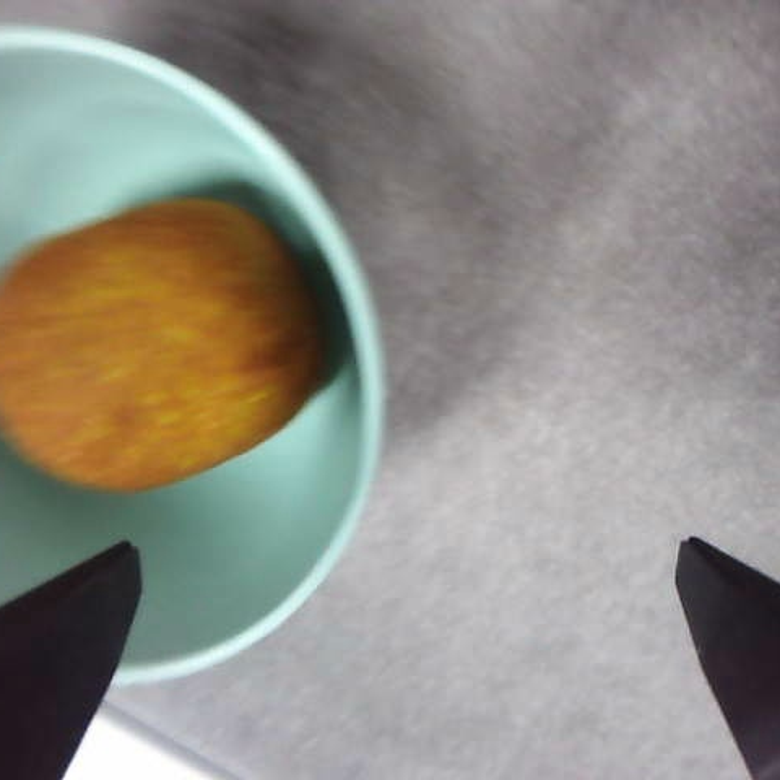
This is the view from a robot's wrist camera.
wrist cam: the fruit above or below the jaws' center line, how far
Options: 32 mm down | 32 mm up
32 mm up
I need the offset from my fingertips to the bowl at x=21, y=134 along my own left/right, up/down and forward/back axes.
Options: 77 mm to the left / 66 mm up / 49 mm forward | 77 mm to the right / 66 mm down / 49 mm forward | 77 mm to the right / 66 mm up / 49 mm forward | 77 mm to the left / 66 mm down / 49 mm forward
77 mm to the left / 66 mm up / 49 mm forward
Determine if the fruit is positioned left of the end effector.
Options: Yes | No
Yes
What's the approach-axis offset to the fruit from the fingertips?
Options: 48 mm | 24 mm
24 mm
